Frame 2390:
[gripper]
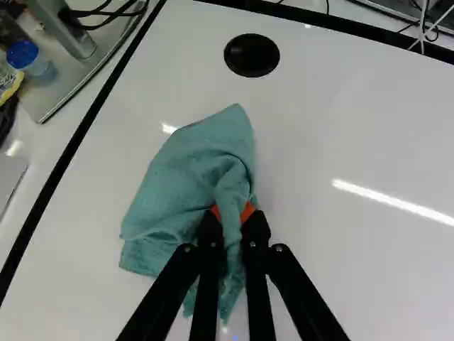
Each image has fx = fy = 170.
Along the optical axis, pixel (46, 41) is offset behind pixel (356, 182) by 13.0 centimetres.
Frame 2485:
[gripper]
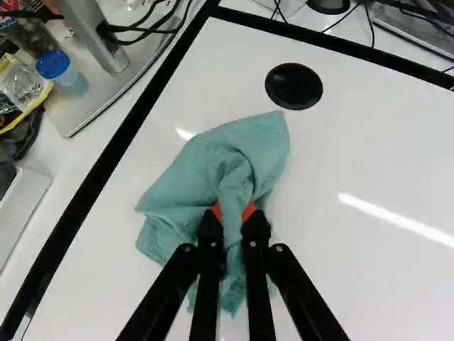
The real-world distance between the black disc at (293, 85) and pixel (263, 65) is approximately 6.2 centimetres.
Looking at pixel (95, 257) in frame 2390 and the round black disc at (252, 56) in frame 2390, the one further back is the round black disc at (252, 56) in frame 2390.
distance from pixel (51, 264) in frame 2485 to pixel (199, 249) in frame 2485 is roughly 27.9 centimetres
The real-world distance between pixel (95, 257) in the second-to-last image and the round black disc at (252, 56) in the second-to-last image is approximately 35.3 centimetres.
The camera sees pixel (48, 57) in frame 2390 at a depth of 33.5 centimetres.
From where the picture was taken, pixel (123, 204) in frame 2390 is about 21.2 centimetres away.
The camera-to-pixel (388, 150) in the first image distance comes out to 22.7 centimetres.
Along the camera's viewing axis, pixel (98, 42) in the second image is 26.6 centimetres out.
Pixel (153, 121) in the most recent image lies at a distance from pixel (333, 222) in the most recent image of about 27.8 centimetres.
